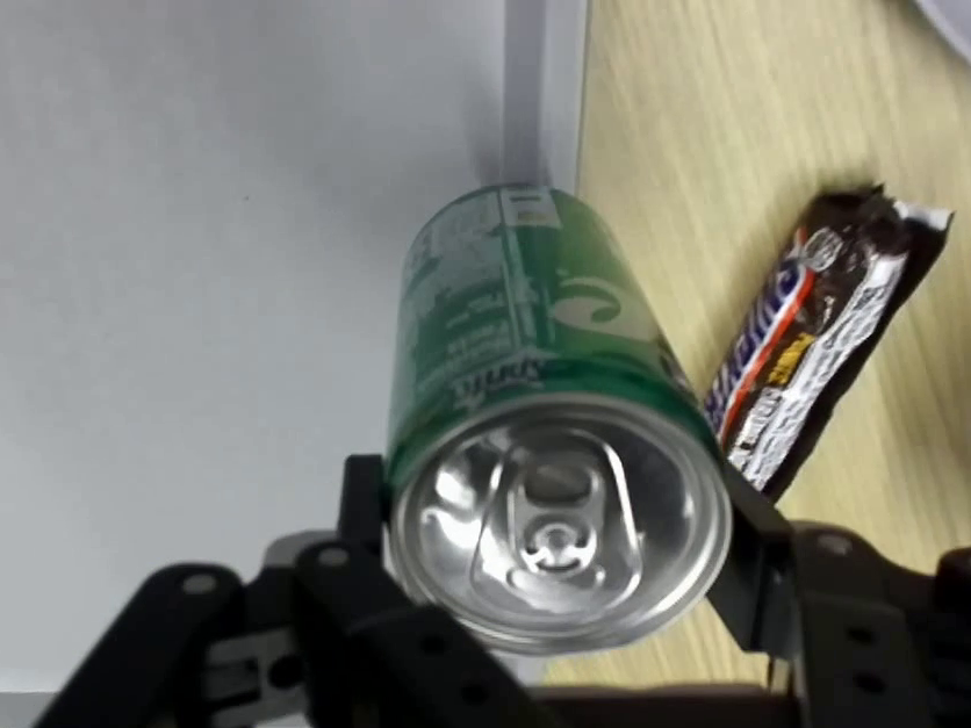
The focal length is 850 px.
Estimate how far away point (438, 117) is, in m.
0.243
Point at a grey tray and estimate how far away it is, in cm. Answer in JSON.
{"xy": [67, 301], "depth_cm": 28.3}
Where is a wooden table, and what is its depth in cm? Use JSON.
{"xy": [914, 466], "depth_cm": 30.8}
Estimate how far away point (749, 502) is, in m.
0.140
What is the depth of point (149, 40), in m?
0.235
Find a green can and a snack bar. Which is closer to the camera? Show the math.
Green can: at (522, 301), depth ~ 15.5 cm
Snack bar: at (811, 338), depth ~ 25.3 cm
Depths: 15.5 < 25.3
Closer to the camera: green can
